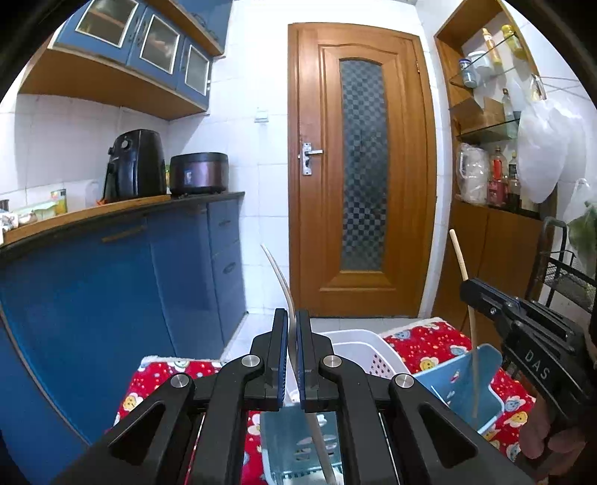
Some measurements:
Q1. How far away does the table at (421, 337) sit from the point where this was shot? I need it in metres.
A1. 0.344 metres.

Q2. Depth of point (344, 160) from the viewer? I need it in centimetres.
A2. 115.5 centimetres.

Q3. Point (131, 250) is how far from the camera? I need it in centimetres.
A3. 48.4 centimetres.

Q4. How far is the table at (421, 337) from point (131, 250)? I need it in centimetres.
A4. 67.4 centimetres.

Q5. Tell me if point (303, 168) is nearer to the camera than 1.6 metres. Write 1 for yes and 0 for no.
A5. 1

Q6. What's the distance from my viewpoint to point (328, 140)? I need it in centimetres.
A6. 112.5 centimetres.

